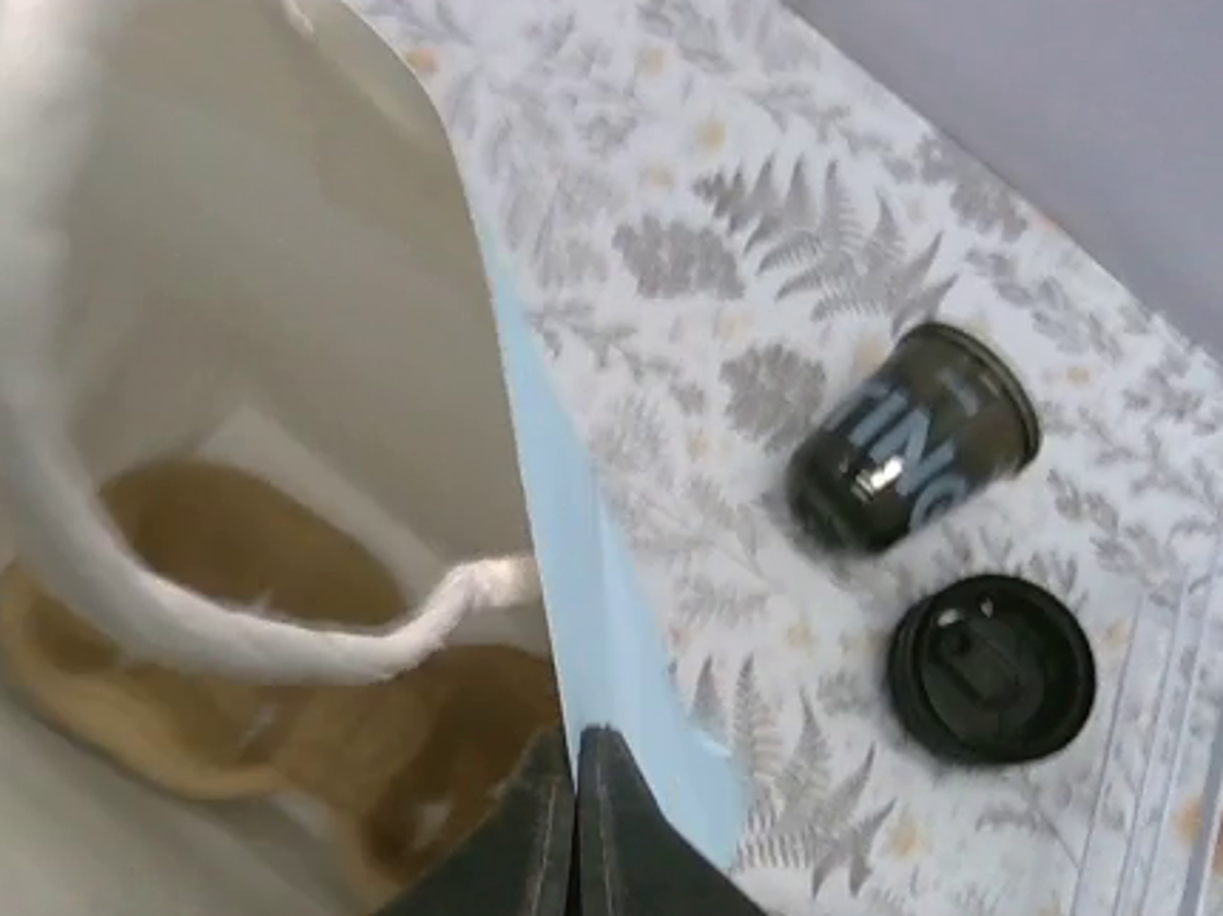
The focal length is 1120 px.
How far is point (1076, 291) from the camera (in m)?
0.63
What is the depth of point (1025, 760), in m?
0.50
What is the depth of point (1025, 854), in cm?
53.1
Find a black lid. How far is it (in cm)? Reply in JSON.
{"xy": [991, 664], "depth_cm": 52.2}
